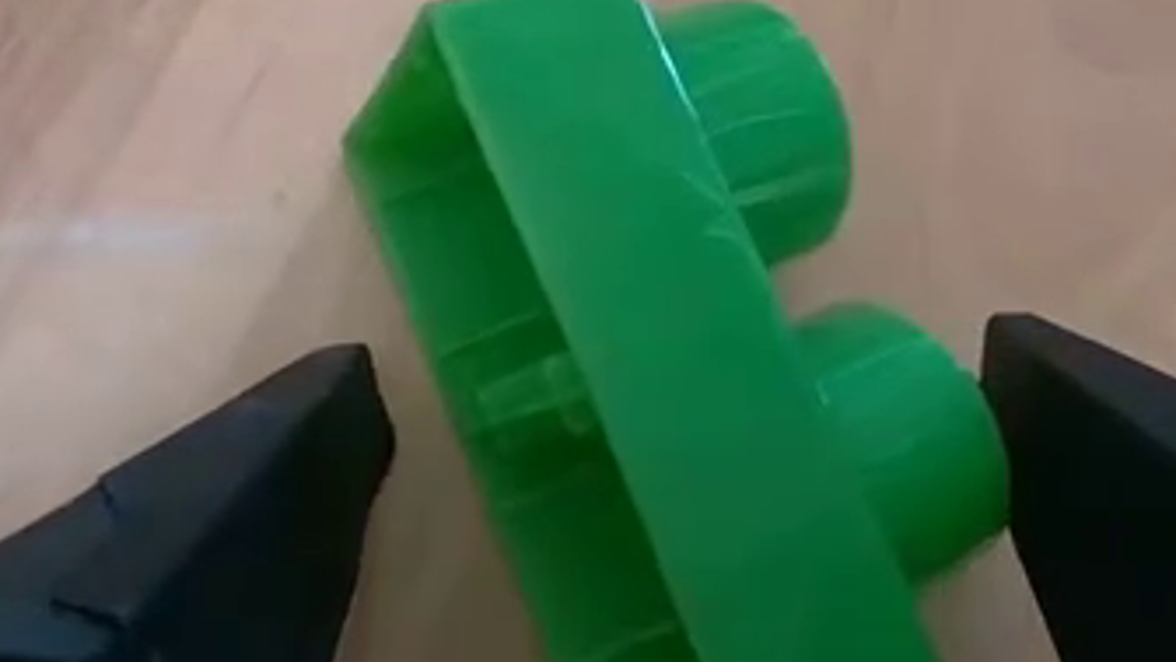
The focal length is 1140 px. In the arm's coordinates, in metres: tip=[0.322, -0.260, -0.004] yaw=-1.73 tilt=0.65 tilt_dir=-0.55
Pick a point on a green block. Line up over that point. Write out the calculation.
Green block: pixel (663, 397)
Going straight down, the gripper lands at: (635, 396)
Offset right in the picture ≈ -0.012 m, after correcting for the viewing angle (in raw pixels, the point is right of the landing spot)
Offset up in the picture ≈ -0.003 m
Picture right, in the arm's axes = (cos(yaw), sin(yaw)) = (cos(-1.73), sin(-1.73)) = (-0.159, -0.987)
Picture up, in the arm's axes = (-sin(yaw), cos(yaw)) = (0.987, -0.159)
Move = offset right × picture right + offset up × picture up = -0.012 × (-0.159, -0.987) + (-0.003) × (0.987, -0.159) = (-0.001, 0.012) m
New position = tip + move = (0.322, -0.260) + (-0.001, 0.012) = (0.321, -0.248) m
Distance to move = √((-0.001)² + 0.012²) = 0.012 m
Lined up before the move (within 0.02 m)? 0.012 < 0.02, so yes
